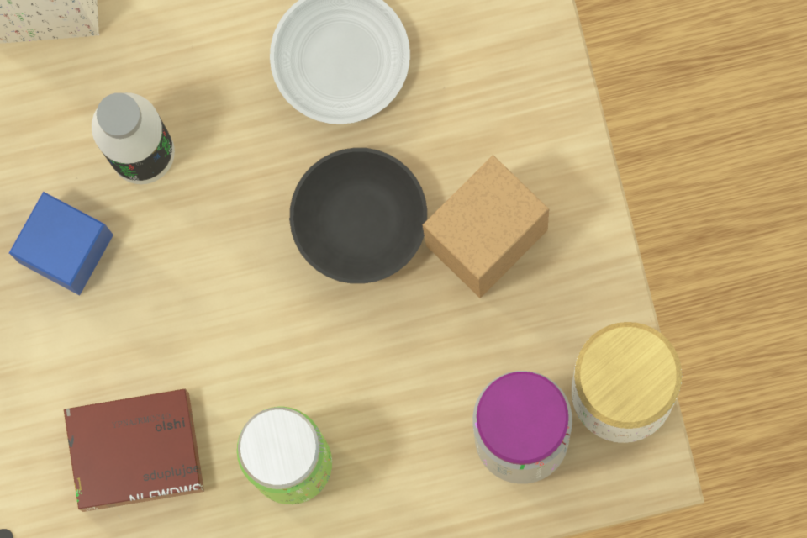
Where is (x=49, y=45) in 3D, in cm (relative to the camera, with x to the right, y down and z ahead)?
(-26.2, -16.5, 229.1)

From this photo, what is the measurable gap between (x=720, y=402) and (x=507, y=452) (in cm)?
96.0

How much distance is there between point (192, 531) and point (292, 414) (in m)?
0.17

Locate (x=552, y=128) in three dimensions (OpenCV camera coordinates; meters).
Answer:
(0.109, -0.103, 2.269)

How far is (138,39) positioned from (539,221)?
341 mm

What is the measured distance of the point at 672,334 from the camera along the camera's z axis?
3.03m

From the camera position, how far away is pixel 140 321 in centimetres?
225.8

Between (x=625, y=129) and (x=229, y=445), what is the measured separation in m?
0.93

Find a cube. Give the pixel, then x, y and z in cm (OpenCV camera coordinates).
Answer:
[61, 243], at (-24.4, -1.8, 221.7)

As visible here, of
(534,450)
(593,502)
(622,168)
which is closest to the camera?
(534,450)

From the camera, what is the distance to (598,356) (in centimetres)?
213.2

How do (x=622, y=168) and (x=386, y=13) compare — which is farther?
(x=622, y=168)

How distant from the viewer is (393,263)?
7.342 feet

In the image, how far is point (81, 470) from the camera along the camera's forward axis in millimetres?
2215

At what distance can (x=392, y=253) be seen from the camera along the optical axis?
7.377 ft

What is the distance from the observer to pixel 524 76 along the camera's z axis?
227.5 centimetres

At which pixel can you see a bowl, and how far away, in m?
(340, 58), 2.278 m

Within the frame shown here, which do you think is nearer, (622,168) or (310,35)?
(310,35)

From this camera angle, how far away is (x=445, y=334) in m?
2.25
